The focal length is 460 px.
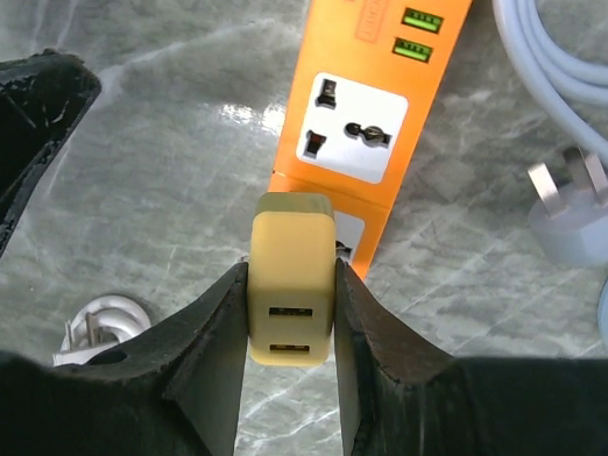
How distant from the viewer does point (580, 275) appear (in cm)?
20.5

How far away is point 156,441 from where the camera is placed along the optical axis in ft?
0.220

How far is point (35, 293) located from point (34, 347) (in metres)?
0.048

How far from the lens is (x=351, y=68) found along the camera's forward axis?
15.5 cm

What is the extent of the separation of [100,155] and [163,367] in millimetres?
184

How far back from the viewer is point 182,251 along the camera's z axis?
244 mm

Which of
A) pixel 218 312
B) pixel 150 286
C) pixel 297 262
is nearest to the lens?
pixel 218 312

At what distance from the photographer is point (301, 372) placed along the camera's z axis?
0.874ft

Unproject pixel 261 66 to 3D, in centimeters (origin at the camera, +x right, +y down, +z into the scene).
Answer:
(-1.8, -6.8, 19.1)

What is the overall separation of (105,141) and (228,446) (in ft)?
0.533

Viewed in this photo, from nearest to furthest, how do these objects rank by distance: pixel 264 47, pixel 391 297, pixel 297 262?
pixel 297 262
pixel 264 47
pixel 391 297

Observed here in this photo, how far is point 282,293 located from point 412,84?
0.083 metres

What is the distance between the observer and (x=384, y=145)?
0.165 meters

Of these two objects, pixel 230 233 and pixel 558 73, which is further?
pixel 230 233

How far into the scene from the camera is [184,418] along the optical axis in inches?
3.14

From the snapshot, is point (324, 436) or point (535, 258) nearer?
point (535, 258)

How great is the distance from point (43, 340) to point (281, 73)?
23.8cm

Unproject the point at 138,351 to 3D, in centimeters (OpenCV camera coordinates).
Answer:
(-2.9, 2.2, 8.1)

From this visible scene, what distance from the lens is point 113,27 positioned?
0.643ft

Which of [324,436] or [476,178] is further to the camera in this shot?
[324,436]

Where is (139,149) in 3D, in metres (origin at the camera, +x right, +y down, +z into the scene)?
(-0.080, -0.038, 0.221)

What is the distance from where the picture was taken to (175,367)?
75 mm

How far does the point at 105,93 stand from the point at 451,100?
0.507 ft
